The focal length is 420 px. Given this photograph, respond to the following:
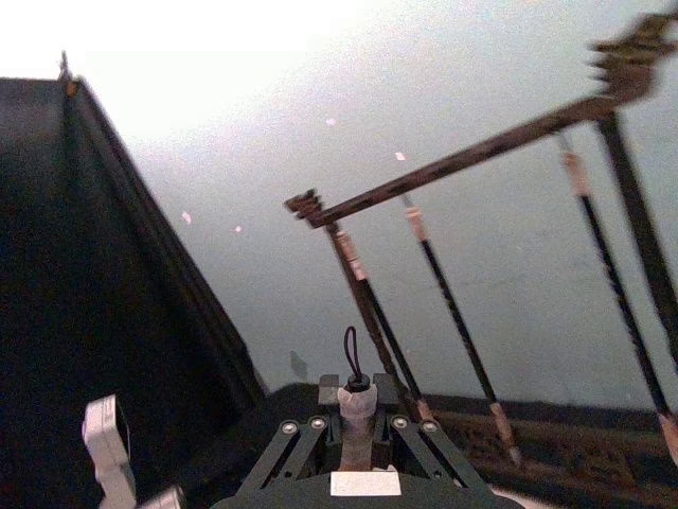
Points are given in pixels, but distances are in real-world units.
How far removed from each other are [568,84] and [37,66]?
1090 mm

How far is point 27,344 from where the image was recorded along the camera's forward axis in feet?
2.646

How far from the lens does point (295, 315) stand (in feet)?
2.744

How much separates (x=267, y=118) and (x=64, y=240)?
0.563m

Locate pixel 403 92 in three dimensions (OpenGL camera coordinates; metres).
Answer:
(0.076, 0.185, -0.476)

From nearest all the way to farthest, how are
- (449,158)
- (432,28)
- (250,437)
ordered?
(449,158)
(432,28)
(250,437)

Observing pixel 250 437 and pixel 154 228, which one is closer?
pixel 250 437

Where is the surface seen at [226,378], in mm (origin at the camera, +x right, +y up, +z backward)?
(-271, -301, -1019)

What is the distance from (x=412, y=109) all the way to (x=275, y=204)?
319mm

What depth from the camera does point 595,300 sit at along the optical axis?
1.425 feet

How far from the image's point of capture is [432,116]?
0.464 m

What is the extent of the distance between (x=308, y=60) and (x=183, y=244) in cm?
63.7

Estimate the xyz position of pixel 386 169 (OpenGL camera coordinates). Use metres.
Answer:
(0.063, 0.110, -0.537)

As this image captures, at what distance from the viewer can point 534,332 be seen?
49.9 cm

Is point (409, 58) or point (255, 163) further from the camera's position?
point (255, 163)

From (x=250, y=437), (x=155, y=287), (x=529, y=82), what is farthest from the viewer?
(x=155, y=287)

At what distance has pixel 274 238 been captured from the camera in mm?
767

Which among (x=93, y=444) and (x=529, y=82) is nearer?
(x=93, y=444)

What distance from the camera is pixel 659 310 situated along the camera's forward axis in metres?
0.248

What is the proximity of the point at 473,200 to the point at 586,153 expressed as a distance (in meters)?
0.125

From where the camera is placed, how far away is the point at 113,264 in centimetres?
93.7

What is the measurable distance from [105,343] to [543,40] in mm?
943

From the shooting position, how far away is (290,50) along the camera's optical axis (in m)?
0.556
